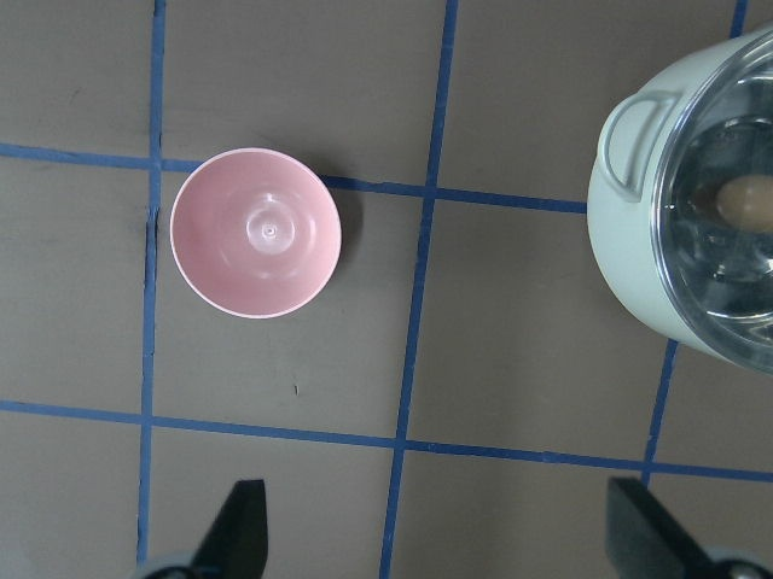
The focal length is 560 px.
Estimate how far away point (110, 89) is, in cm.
47.1
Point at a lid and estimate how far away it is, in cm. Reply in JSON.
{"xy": [713, 220], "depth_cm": 44.5}
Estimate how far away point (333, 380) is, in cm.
51.9
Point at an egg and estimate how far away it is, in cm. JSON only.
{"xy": [744, 198], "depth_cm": 42.6}
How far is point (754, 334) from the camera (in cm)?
41.8
